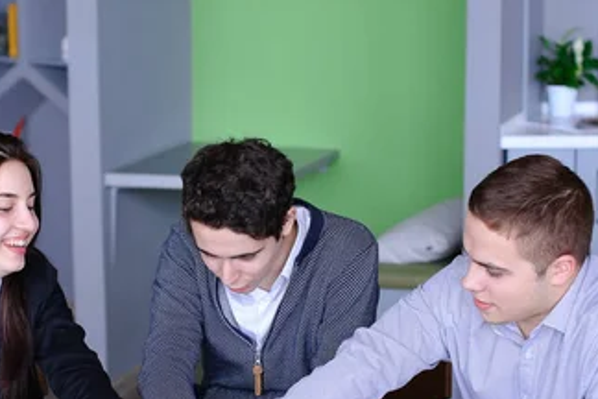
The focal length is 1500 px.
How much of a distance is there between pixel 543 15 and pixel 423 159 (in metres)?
0.68

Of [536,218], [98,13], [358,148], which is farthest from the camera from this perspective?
[358,148]

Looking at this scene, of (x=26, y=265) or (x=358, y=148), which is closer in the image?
(x=26, y=265)

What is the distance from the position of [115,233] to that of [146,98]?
58 cm

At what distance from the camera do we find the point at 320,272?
114 inches

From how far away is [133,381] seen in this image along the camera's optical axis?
5.07 meters

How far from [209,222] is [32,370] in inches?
19.5

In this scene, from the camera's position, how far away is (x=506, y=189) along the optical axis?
226 cm

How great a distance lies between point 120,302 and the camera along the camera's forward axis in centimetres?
494

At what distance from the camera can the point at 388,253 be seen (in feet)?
16.1

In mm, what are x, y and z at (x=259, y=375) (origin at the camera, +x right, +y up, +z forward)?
(-77, -344, 2911)

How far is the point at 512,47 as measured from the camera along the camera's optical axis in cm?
487

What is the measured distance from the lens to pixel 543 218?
225 cm

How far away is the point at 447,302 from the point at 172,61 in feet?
10.1

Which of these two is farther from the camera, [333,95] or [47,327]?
[333,95]

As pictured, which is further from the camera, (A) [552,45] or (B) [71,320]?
(A) [552,45]

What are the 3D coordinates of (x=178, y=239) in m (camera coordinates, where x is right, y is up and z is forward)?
(-0.24, -0.08, 2.94)

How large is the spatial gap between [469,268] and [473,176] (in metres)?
2.35

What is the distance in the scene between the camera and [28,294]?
2840 millimetres

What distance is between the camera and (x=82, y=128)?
4.72 meters

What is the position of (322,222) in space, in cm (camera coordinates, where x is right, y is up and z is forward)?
(5, -5, 295)

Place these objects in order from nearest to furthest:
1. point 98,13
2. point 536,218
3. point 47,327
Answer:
1. point 536,218
2. point 47,327
3. point 98,13

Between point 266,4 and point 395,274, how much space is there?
4.37 feet
